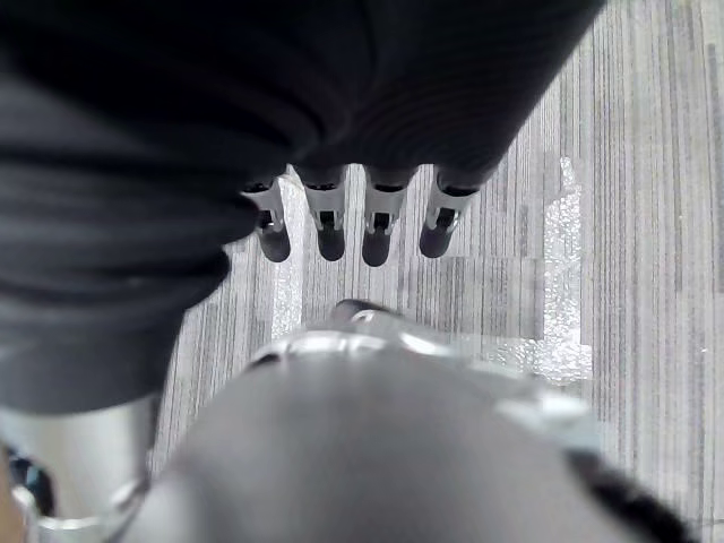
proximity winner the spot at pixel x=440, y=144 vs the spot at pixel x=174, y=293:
the spot at pixel x=174, y=293
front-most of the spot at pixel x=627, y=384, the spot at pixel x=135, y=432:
the spot at pixel x=135, y=432
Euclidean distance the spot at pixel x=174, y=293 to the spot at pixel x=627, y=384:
69.8cm
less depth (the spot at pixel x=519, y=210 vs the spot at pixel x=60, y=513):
the spot at pixel x=60, y=513
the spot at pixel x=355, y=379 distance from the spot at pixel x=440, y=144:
10.6cm
